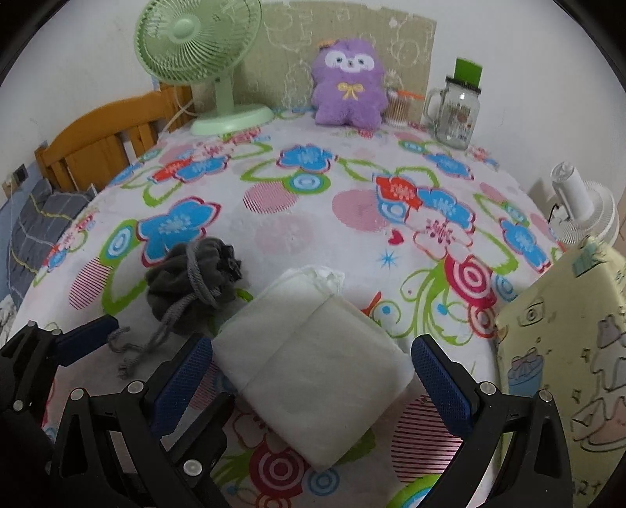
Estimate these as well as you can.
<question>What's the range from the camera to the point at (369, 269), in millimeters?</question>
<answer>166 millimeters or so.</answer>
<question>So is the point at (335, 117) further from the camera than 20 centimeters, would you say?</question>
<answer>Yep</answer>
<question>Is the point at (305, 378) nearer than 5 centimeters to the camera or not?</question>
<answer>Nope</answer>
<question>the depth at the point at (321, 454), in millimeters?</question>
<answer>Estimated at 82 millimeters.</answer>
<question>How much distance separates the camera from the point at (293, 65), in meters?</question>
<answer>Roughly 0.388 meters from the viewpoint.</answer>
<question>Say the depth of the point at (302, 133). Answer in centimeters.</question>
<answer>It's about 34.3 centimeters away.</answer>
